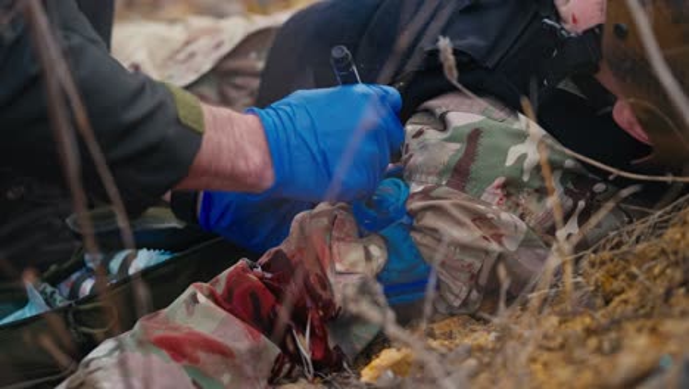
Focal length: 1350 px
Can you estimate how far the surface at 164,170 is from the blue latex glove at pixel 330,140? 16.3 cm
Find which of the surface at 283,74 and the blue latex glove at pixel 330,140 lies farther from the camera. the surface at 283,74
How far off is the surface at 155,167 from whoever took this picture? 96.0 cm
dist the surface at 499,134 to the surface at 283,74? 35.1 cm
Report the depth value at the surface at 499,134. 109.6 cm
